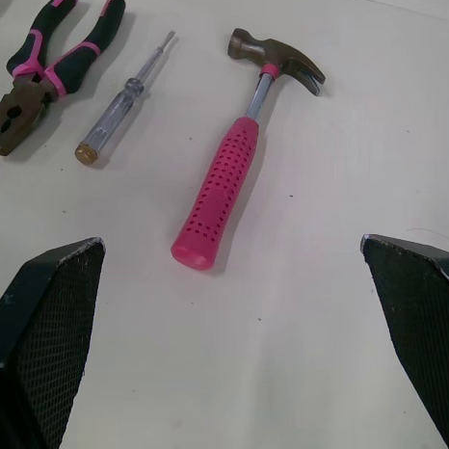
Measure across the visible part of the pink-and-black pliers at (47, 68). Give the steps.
Real size ≈ 4.7 cm
Edge pixels: (20, 49), (78, 89)
Apparent size = √((78 - 20)² + (89 - 49)²) = 70 px
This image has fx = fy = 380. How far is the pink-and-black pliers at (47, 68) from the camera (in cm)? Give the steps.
Depth = focal length · real size / apparent size = 380 · 4.7 / 70 = 25.5 cm
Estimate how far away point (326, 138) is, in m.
0.238
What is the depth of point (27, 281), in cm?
6.9
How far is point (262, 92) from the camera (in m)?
0.244
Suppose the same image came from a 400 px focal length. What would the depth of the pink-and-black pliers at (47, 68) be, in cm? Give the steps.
Depth = focal length · real size / apparent size = 400 · 4.7 / 70 = 26.9 cm
